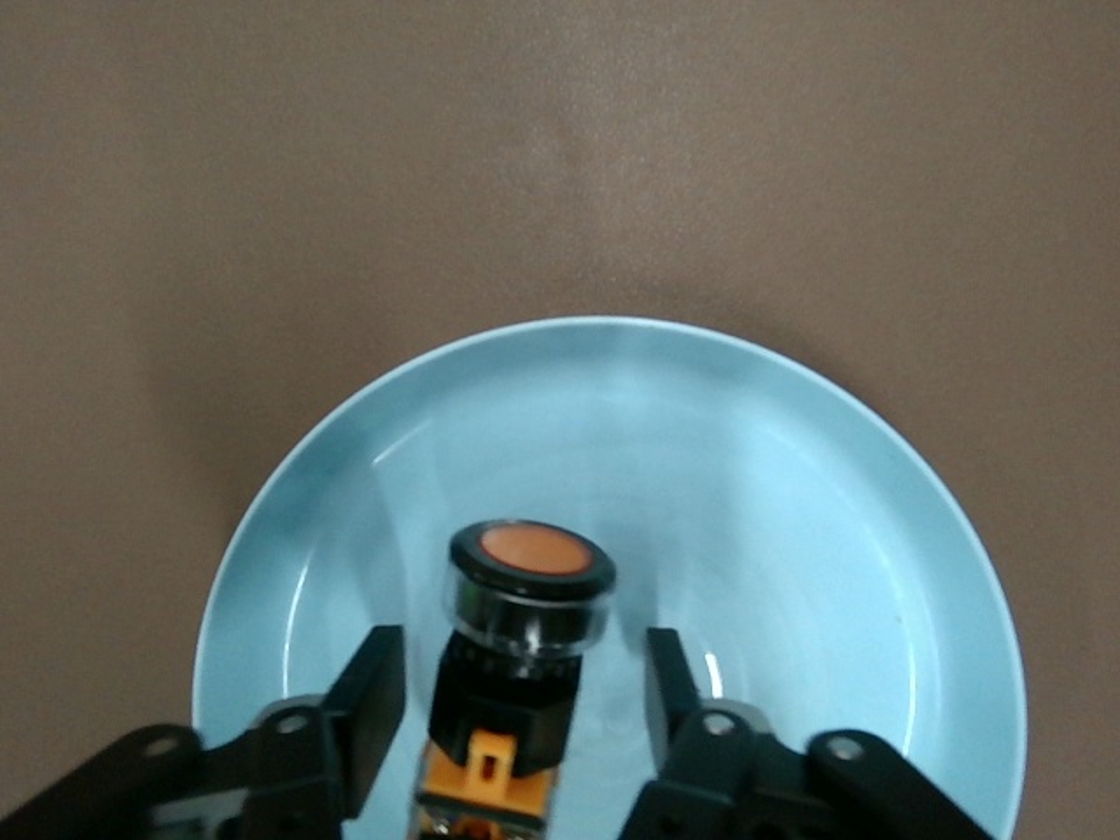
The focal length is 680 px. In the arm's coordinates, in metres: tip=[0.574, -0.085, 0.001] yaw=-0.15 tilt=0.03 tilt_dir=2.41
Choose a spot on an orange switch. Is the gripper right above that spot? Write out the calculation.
Orange switch: pixel (520, 657)
Where the gripper would land: (523, 683)
Error right in the picture ≈ 0.003 m
Error up in the picture ≈ 0.019 m
Picture right, in the arm's axes = (cos(yaw), sin(yaw)) = (cos(-0.15), sin(-0.15)) = (0.989, -0.149)
Picture up, in the arm's axes = (-sin(yaw), cos(yaw)) = (0.149, 0.989)
Move = error right × picture right + error up × picture up = 0.003 × (0.989, -0.149) + 0.019 × (0.149, 0.989) = (0.006, 0.018) m
New position = tip + move = (0.574, -0.085) + (0.006, 0.018) = (0.580, -0.067) m
Distance to move = √(0.006² + 0.018²) = 0.019 m
Lined up (within 0.02 m)? 0.019 < 0.02, so yes
